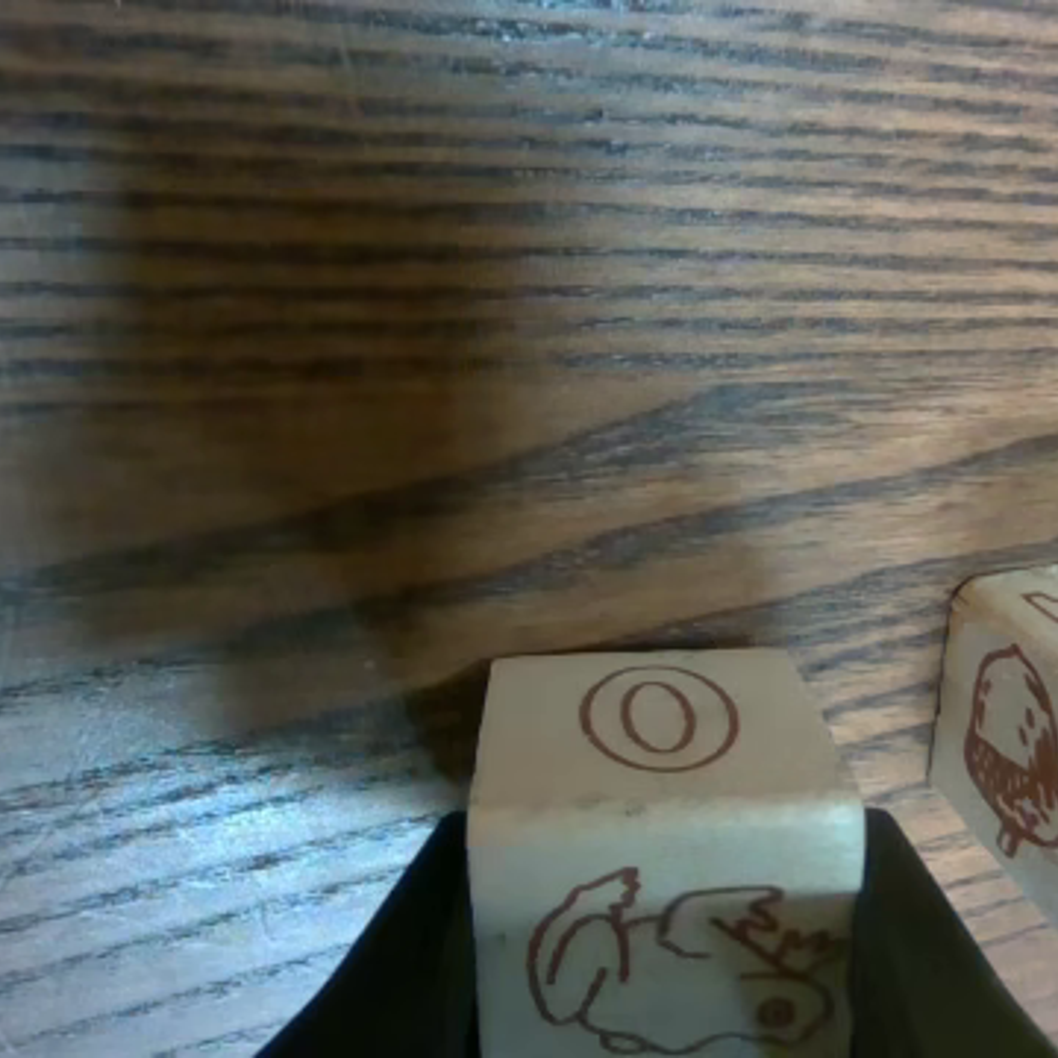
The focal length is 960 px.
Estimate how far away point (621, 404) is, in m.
0.091
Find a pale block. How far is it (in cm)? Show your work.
Location: (662, 794)
Edges: (471, 853), (862, 853)
Size in pixels = 862 - 471 = 391 px
True size ≈ 3.1 cm
Depth = focal length · true size / size in pixels = 960 · 3.1 / 391 = 7.6 cm
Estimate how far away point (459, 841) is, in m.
0.088
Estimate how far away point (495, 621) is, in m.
0.096
